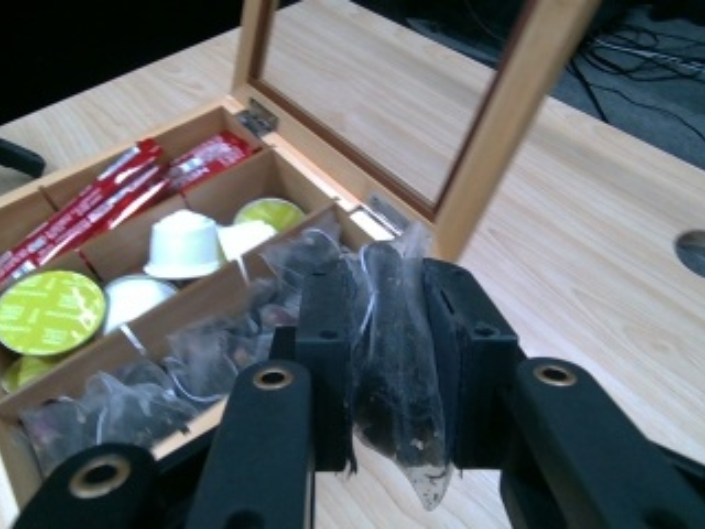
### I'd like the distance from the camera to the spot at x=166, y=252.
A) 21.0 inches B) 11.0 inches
B

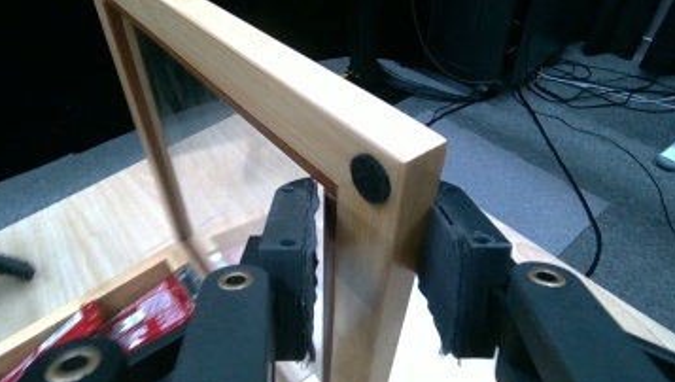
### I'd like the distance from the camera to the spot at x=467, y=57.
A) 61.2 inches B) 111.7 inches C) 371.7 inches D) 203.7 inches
A

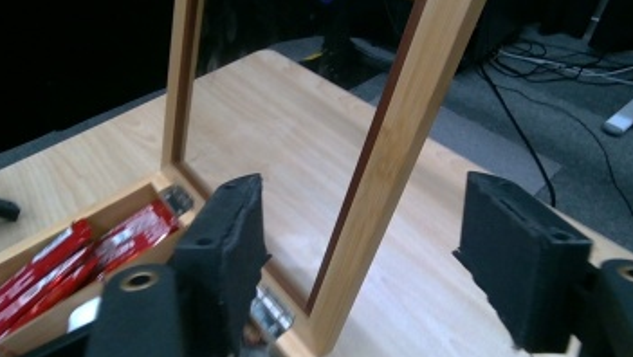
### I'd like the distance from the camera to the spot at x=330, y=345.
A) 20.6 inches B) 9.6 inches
B

